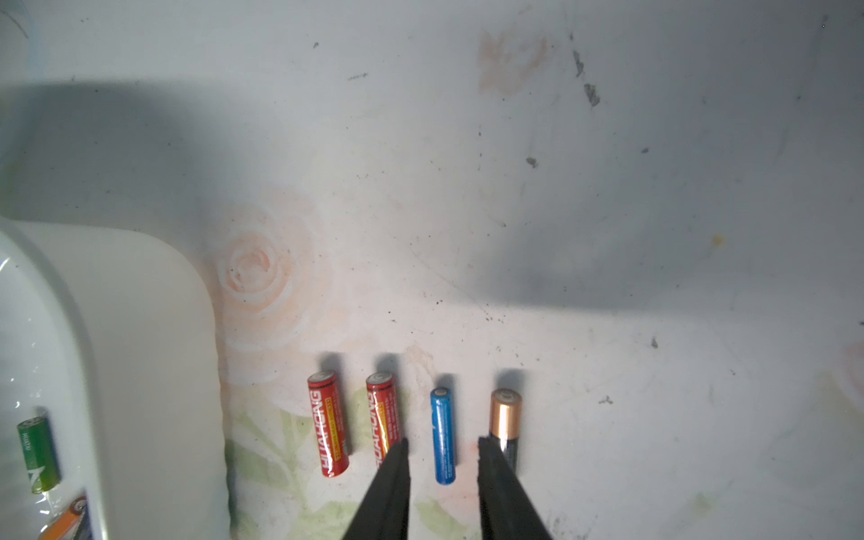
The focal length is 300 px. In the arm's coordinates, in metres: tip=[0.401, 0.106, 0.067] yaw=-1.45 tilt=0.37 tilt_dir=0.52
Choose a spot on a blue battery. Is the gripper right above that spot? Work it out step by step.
Blue battery: at (442, 409)
Where the gripper would land: (451, 371)
Error right in the image ≈ -0.003 m
Error up in the image ≈ -0.015 m
Image right, in the arm's axes = (cos(yaw), sin(yaw)) = (cos(-1.45), sin(-1.45)) = (0.121, -0.993)
Image up, in the arm's axes = (-sin(yaw), cos(yaw)) = (0.993, 0.121)
Move = error right · image right + error up · image up = -0.003 · (0.121, -0.993) + (-0.015) · (0.993, 0.121) = (-0.015, 0.001) m
New position = tip + move = (0.401, 0.106) + (-0.015, 0.001) = (0.386, 0.107) m
Length of the move = √((-0.015)² + 0.001²) = 0.015 m
Lined up (within 0.02 m)? 0.015 < 0.02, so yes
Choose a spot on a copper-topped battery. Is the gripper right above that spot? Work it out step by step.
Copper-topped battery: at (505, 413)
Where the gripper would land: (451, 371)
Error right in the image ≈ 0.026 m
Error up in the image ≈ -0.012 m
Image right, in the arm's axes = (cos(yaw), sin(yaw)) = (cos(-1.45), sin(-1.45)) = (0.121, -0.993)
Image up, in the arm's axes = (-sin(yaw), cos(yaw)) = (0.993, 0.121)
Move = error right · image right + error up · image up = 0.026 · (0.121, -0.993) + (-0.012) · (0.993, 0.121) = (-0.009, -0.027) m
New position = tip + move = (0.401, 0.106) + (-0.009, -0.027) = (0.392, 0.079) m
Length of the move = √((-0.009)² + (-0.027)²) = 0.028 m
Lined up (within 0.02 m)? 0.028 ≥ 0.02, so no
